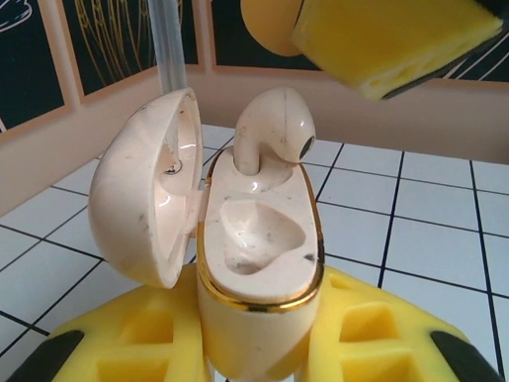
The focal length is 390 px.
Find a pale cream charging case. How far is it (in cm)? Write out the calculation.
Position in the image: (252, 218)
Edges: (94, 236), (320, 234)
Size in the image = √((320 - 94)² + (236 - 234)²) = 226 px
Real size ≈ 4.2 cm
Distance = focal length · real size / size in the image = 390 · 4.2 / 226 = 7.2 cm
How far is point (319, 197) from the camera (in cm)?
54.7
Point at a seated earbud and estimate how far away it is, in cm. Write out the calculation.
Position in the image: (277, 120)
Edges: (235, 140), (312, 118)
Size in the image = √((312 - 235)² + (140 - 118)²) = 80 px
Real size ≈ 1.8 cm
Distance = focal length · real size / size in the image = 390 · 1.8 / 80 = 8.8 cm
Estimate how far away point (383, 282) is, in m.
0.401
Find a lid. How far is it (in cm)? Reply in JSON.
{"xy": [144, 194], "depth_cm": 6.7}
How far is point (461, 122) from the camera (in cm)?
66.2
